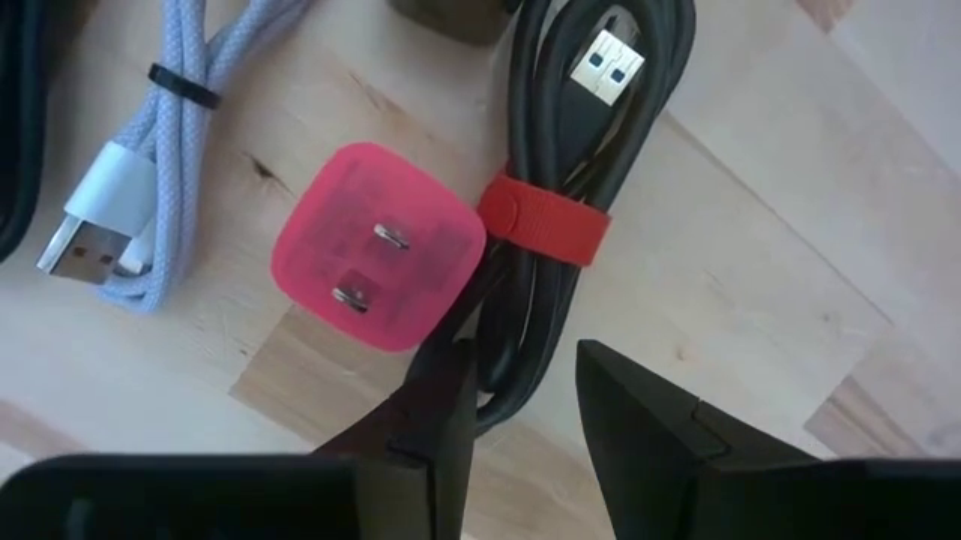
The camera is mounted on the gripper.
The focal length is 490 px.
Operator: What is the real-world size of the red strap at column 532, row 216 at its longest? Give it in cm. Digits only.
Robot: 2.9
